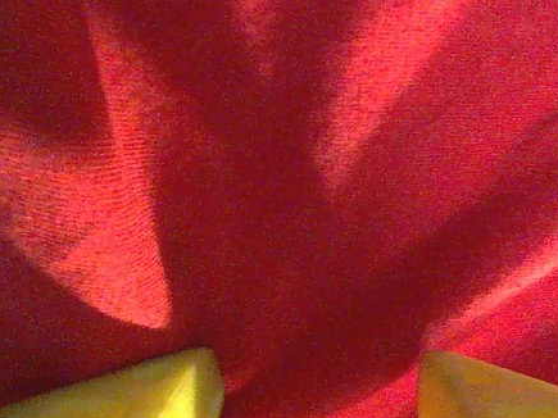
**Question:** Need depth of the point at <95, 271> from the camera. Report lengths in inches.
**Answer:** approx. 3 in

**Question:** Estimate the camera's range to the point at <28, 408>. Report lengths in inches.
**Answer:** approx. 3 in

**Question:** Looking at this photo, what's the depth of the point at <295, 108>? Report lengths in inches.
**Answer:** approx. 3 in

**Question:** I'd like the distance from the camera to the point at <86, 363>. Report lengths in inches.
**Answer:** approx. 3 in

